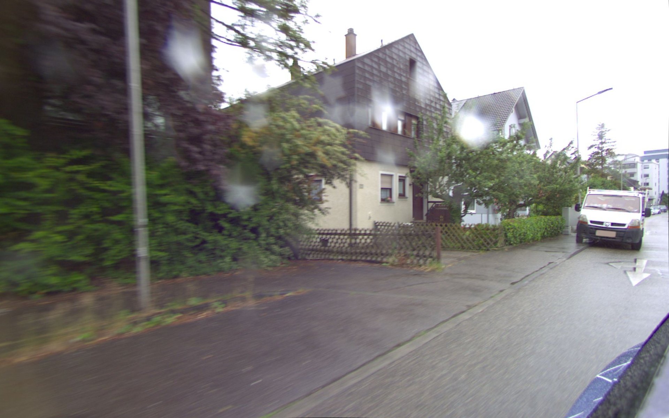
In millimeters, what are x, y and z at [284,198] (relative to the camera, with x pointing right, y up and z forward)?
(-1062, 154, 8124)

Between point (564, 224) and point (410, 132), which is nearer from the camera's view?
point (410, 132)

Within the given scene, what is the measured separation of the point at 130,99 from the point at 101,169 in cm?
161

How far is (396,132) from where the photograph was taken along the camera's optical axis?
15.3 meters

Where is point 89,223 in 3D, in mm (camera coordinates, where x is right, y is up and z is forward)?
(-3941, -287, 5676)

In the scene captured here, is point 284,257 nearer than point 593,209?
Yes

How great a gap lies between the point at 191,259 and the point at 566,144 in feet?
61.1

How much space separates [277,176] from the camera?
8001 mm

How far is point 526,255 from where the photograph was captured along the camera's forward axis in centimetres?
986

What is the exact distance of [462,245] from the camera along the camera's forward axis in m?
11.7

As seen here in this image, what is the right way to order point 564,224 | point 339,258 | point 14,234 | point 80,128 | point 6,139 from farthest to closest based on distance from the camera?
point 564,224 → point 339,258 → point 80,128 → point 14,234 → point 6,139

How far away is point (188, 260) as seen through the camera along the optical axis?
638 cm

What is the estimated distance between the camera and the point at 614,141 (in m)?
52.0

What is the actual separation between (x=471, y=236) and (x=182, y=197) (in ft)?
31.4

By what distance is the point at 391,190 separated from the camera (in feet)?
51.0

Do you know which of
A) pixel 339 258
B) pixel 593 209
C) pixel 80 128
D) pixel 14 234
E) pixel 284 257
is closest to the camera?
pixel 14 234

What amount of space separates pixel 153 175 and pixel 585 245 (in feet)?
45.8

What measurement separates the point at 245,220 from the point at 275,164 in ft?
4.84

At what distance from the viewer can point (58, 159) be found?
220 inches

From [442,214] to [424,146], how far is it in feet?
11.2

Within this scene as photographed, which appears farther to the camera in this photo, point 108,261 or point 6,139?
point 108,261

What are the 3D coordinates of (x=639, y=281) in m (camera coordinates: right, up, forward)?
(6.19, -1.48, 6.91)

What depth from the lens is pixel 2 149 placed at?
467 centimetres
